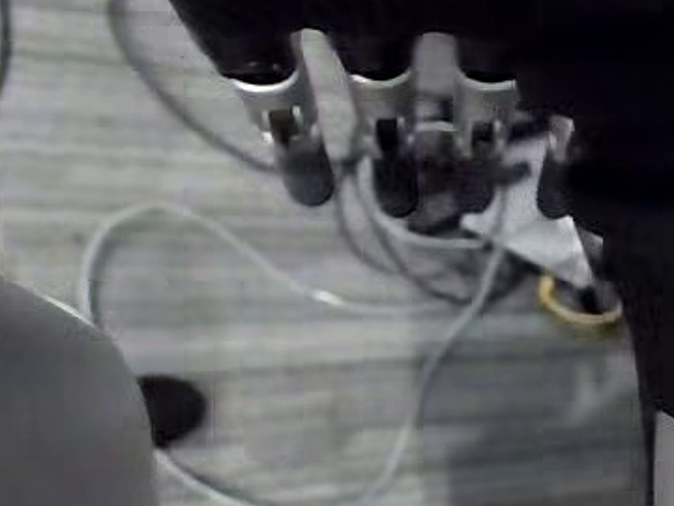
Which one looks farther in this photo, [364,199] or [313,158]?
[364,199]

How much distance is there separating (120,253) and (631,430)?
0.632m

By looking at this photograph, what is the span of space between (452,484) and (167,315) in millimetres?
359

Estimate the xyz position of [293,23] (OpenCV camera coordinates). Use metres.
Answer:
(-0.006, -0.033, 0.092)

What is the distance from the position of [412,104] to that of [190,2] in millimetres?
70

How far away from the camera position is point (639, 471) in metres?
0.646

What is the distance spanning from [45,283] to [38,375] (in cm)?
44.1

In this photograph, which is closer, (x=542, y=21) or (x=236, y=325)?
(x=542, y=21)

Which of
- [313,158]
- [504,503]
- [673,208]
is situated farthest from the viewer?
[504,503]

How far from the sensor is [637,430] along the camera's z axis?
660 mm

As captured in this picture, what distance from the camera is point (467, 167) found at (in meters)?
0.161

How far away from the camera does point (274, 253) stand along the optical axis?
0.652 metres

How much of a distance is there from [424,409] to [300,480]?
156 millimetres

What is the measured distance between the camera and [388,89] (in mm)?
139

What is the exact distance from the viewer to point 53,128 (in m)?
0.655

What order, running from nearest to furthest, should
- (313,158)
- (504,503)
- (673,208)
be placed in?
(673,208), (313,158), (504,503)

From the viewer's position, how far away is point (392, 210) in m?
0.187

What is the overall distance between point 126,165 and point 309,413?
31.9cm

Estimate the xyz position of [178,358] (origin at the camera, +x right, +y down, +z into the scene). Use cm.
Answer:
(-15.8, 11.0, 61.1)

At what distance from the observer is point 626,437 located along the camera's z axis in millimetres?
655

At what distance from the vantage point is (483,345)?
26.04 inches

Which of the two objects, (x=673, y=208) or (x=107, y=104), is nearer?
(x=673, y=208)

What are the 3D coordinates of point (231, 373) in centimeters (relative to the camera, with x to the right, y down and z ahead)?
(-10.8, 12.7, 61.3)
